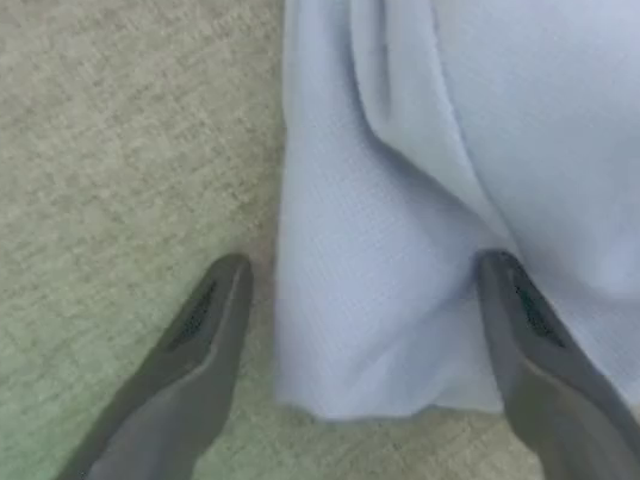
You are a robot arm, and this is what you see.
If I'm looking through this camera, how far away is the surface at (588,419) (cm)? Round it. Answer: About 7 centimetres.
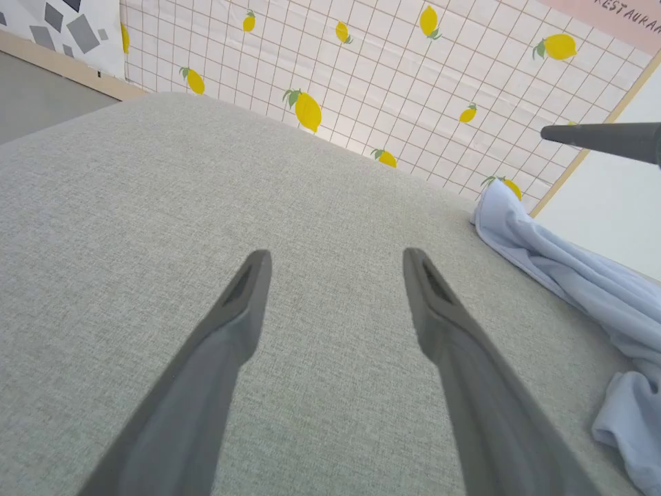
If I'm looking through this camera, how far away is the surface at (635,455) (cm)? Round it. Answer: About 19 centimetres.
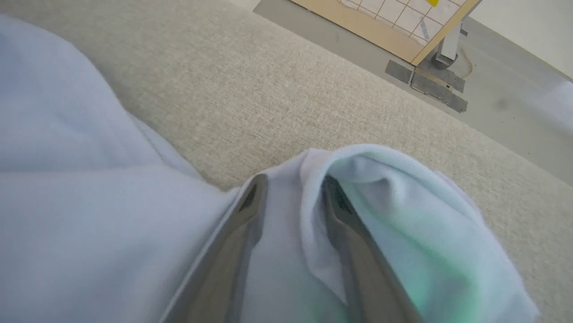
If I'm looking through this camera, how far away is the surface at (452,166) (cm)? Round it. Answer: About 13 centimetres.
